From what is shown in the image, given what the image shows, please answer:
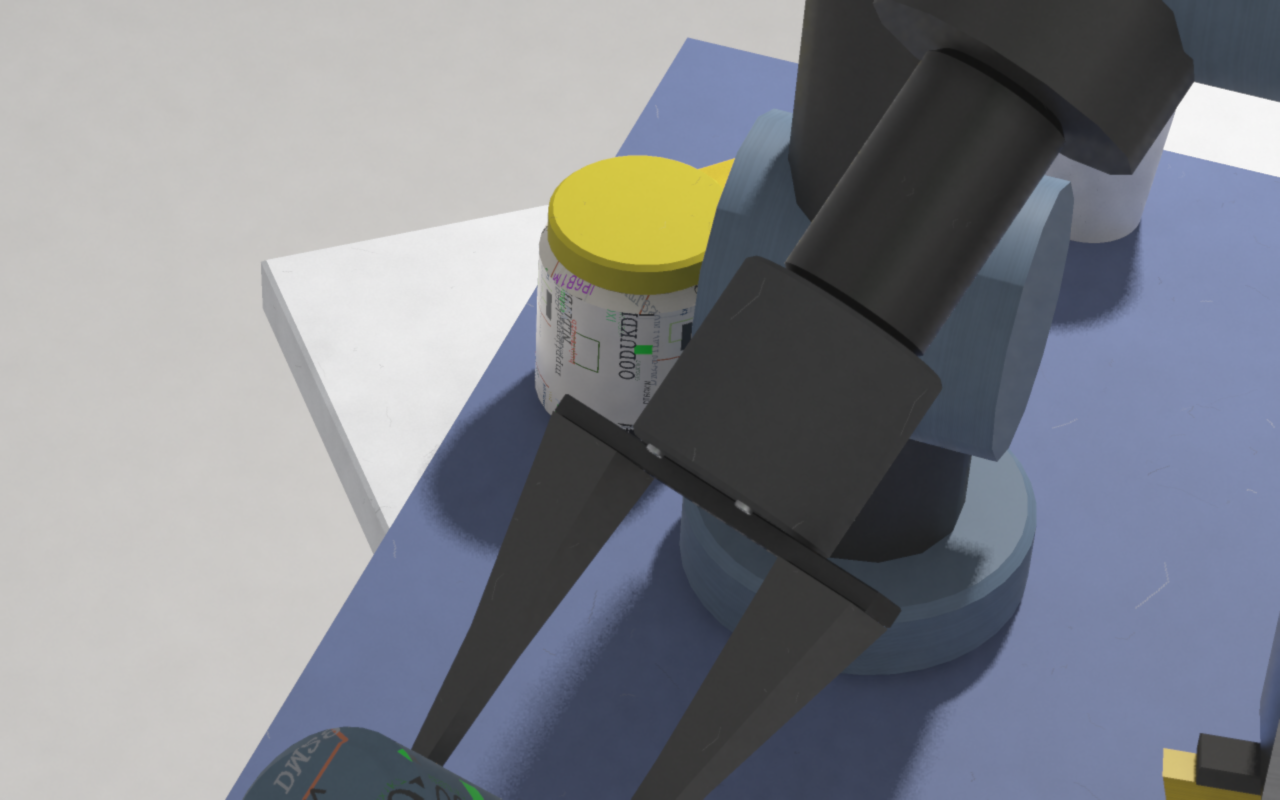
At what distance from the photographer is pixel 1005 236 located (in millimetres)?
1157

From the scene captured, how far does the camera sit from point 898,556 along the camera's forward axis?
1249 millimetres

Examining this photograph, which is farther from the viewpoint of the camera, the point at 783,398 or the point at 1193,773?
the point at 1193,773

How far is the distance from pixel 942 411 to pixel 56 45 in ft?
6.46

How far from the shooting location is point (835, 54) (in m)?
1.12

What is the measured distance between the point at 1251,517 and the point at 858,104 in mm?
300

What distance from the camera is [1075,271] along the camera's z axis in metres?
1.44

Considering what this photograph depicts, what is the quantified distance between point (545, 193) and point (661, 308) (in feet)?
5.23

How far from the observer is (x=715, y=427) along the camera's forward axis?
826mm

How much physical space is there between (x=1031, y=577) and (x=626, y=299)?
19.0 cm

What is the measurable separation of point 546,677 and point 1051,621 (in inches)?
7.70

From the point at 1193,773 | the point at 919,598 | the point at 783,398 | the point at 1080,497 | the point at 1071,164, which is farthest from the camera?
the point at 1071,164

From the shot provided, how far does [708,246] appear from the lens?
3.854ft

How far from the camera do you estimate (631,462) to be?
0.87m

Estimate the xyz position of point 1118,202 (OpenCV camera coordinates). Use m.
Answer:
(0.206, -0.085, 1.440)

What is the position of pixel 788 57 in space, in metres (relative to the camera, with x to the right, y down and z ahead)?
(0.135, -0.311, 3.042)

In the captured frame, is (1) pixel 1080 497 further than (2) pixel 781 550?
Yes

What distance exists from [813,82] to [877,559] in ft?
0.66

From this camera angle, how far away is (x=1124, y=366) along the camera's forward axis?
1.39m

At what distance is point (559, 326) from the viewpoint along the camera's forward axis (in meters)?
1.31

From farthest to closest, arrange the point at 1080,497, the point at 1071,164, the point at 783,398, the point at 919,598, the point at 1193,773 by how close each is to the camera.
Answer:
1. the point at 1071,164
2. the point at 1080,497
3. the point at 919,598
4. the point at 1193,773
5. the point at 783,398

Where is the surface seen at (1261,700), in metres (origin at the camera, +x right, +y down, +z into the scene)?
(0.173, 0.084, 0.931)
